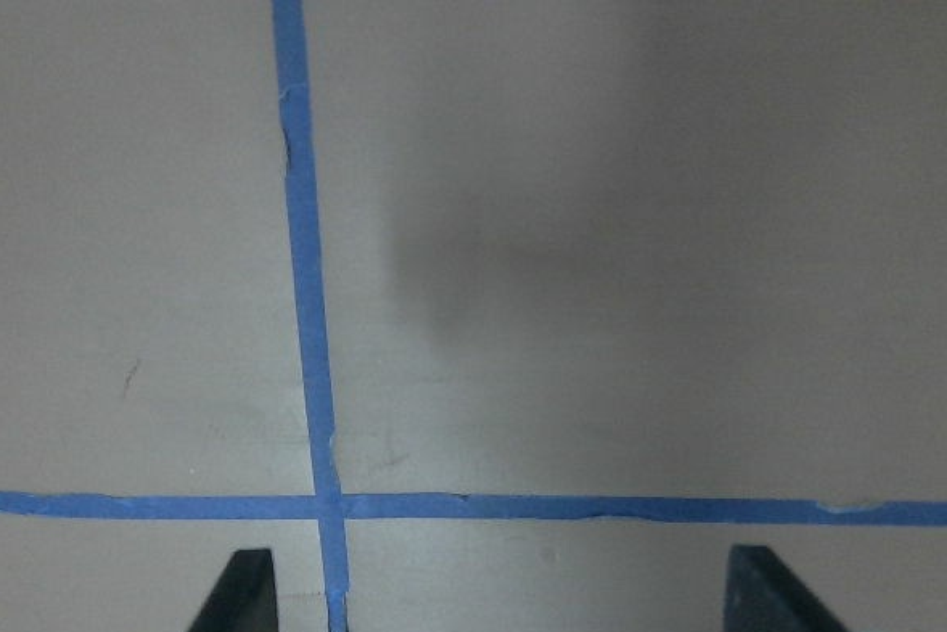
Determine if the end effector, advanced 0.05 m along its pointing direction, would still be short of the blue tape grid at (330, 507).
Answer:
Yes
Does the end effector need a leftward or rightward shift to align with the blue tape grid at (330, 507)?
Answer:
left
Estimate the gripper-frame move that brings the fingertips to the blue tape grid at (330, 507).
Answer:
Left by 0.058 m, down by 0.033 m and forward by 0.119 m
